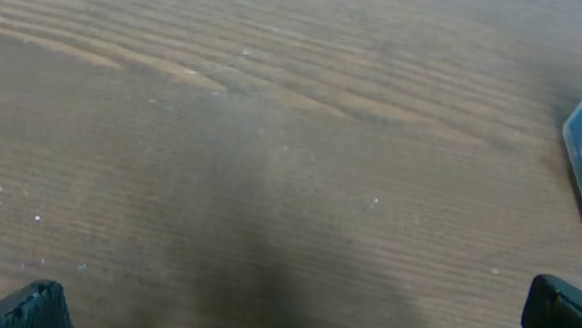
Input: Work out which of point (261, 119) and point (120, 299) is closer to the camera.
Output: point (120, 299)
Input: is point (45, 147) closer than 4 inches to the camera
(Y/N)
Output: N
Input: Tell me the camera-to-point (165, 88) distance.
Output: 10.6 inches
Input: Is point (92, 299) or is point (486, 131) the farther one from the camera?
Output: point (486, 131)
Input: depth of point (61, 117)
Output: 9.6 inches
